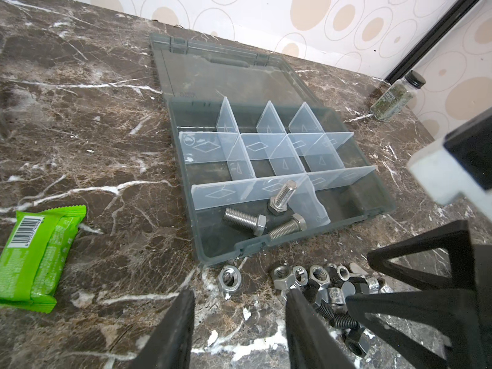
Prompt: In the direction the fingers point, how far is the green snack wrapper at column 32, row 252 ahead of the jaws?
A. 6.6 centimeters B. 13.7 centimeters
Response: A

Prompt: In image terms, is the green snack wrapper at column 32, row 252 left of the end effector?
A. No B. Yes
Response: B

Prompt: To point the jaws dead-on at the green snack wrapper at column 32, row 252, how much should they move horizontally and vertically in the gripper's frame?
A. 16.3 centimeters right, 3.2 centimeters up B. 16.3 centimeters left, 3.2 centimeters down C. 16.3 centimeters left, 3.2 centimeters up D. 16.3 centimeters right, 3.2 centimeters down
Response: B

